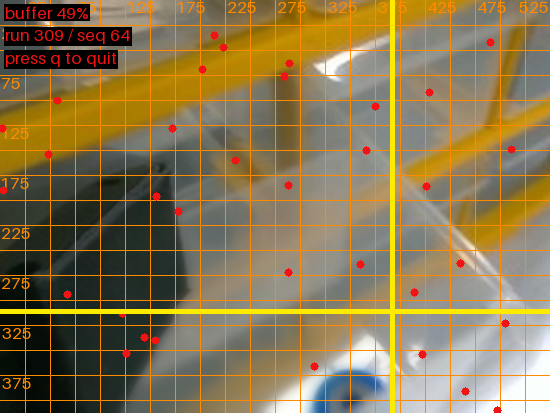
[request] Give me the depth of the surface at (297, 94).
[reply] 0.190 m.
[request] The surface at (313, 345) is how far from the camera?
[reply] 0.311 m.
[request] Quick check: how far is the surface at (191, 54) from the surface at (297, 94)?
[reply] 0.041 m.
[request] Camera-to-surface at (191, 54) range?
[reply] 0.165 m.
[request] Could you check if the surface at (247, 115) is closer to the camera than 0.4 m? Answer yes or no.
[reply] Yes.
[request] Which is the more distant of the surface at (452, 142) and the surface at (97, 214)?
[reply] The surface at (452, 142).
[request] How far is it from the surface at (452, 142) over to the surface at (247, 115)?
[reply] 0.122 m.
